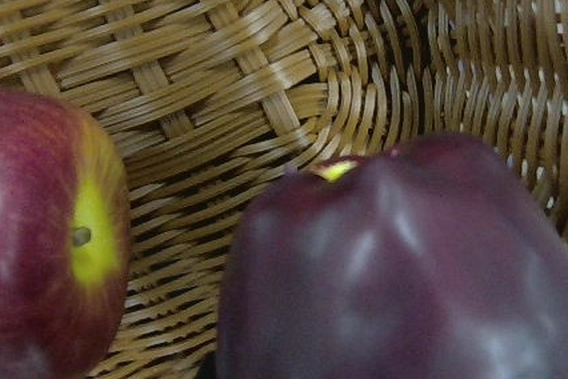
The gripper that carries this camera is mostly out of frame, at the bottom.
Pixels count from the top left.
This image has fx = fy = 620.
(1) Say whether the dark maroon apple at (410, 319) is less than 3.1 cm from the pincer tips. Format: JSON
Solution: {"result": false}
